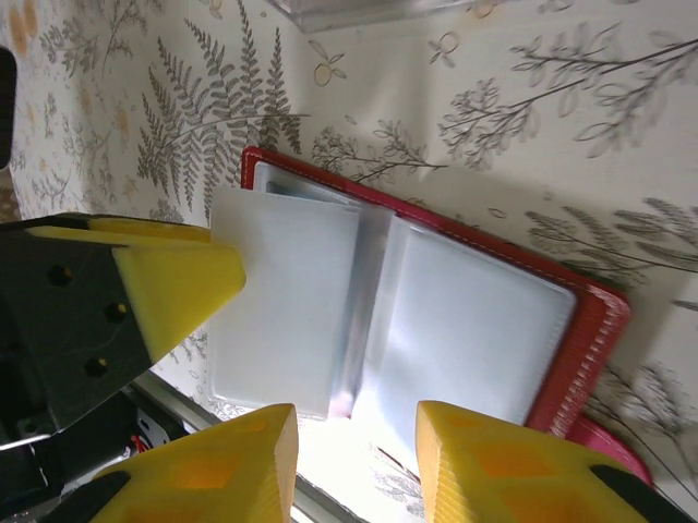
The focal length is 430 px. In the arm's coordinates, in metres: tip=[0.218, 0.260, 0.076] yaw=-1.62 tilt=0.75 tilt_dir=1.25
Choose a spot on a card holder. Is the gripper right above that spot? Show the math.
Card holder: pixel (589, 327)
Going straight down, the gripper lands at: (474, 339)
Error right in the image ≈ 0.030 m
Error up in the image ≈ 0.012 m
Image right, in the arm's axes = (cos(yaw), sin(yaw)) = (cos(-1.62), sin(-1.62)) = (-0.049, -0.999)
Image up, in the arm's axes = (-sin(yaw), cos(yaw)) = (0.999, -0.049)
Move = error right × image right + error up × image up = 0.030 × (-0.049, -0.999) + 0.012 × (0.999, -0.049) = (0.011, -0.031) m
Target = tip + move = (0.218, 0.260) + (0.011, -0.031) = (0.229, 0.229) m
Distance to move = √(0.011² + (-0.031)²) = 0.033 m
Lined up (within 0.02 m)? 0.033 ≥ 0.02, so no
